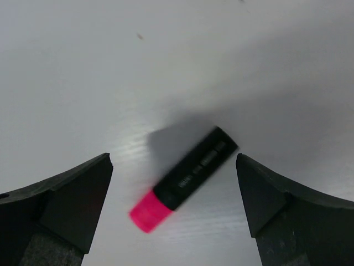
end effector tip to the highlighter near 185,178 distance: 1.0 in
